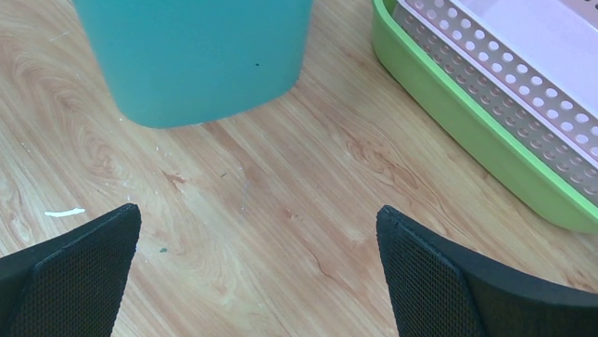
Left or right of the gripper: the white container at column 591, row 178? Right.
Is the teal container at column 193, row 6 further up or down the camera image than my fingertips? Up.
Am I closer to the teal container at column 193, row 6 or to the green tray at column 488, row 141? The teal container.
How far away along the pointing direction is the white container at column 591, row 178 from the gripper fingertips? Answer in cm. 12.7 centimetres.
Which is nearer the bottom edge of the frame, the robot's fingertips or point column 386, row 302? Point column 386, row 302.
